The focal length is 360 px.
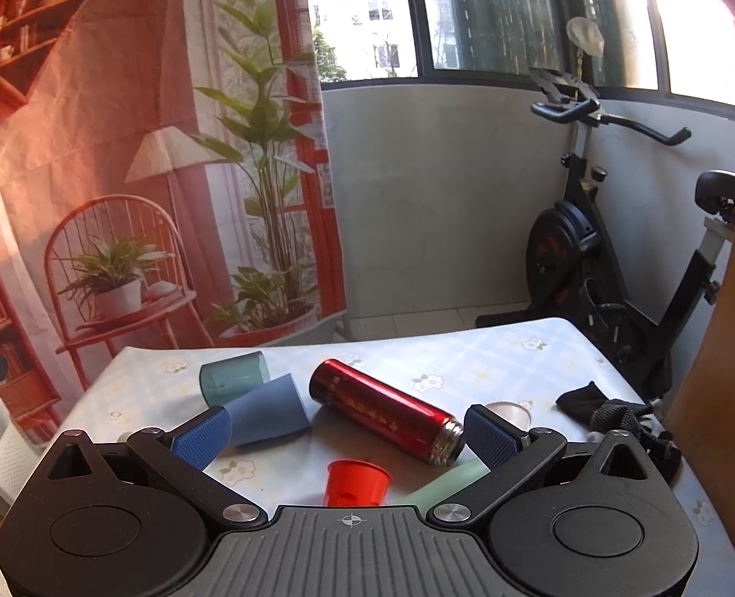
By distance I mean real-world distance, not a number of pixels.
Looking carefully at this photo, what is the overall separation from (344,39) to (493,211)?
972 millimetres

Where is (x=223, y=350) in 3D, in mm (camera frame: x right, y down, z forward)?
(-261, 92, 614)

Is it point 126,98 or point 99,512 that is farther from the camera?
point 126,98

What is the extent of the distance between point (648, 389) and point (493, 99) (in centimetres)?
117.9

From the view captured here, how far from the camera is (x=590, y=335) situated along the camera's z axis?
30.36 inches

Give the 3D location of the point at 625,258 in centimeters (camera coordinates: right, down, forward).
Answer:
(99.6, -17.1, 112.8)

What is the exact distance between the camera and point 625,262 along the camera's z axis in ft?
3.700

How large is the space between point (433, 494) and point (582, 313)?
0.749m

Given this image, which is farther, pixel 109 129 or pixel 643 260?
pixel 643 260

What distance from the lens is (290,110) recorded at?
94.0 cm

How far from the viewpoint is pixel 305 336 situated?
1.244 m

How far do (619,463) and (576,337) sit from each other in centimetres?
57.6

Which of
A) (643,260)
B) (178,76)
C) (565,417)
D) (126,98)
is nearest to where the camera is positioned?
(565,417)

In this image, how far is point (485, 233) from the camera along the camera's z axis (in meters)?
1.496

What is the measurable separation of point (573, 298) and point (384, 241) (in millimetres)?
784

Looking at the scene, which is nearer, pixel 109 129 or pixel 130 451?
pixel 130 451

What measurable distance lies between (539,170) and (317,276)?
1045mm

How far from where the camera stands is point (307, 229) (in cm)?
111.8

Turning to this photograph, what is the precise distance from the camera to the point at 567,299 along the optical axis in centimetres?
114.4

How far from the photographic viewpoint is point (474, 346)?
565 mm

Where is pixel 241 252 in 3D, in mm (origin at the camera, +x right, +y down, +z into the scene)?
(-370, -141, 1017)

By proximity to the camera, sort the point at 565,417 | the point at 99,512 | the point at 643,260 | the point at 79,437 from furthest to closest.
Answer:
the point at 643,260
the point at 565,417
the point at 79,437
the point at 99,512

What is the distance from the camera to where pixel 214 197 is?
0.906 m
